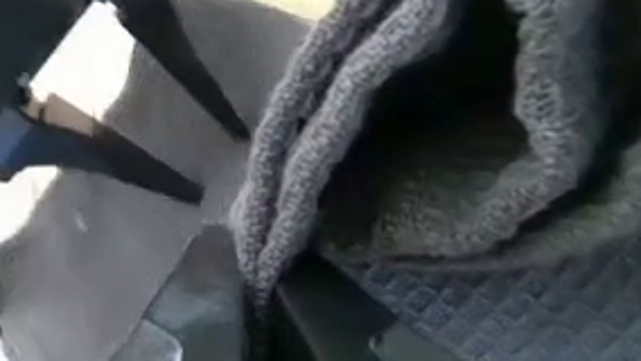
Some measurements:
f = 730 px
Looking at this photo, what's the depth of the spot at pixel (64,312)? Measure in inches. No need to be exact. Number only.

12

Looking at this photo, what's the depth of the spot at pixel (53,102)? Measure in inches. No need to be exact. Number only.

10

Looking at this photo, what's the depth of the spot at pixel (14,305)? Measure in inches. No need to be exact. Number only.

12

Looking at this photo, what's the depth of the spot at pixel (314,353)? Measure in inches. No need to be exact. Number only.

3

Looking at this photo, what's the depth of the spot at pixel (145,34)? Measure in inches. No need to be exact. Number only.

10

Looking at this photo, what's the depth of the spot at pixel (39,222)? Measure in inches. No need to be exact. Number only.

13

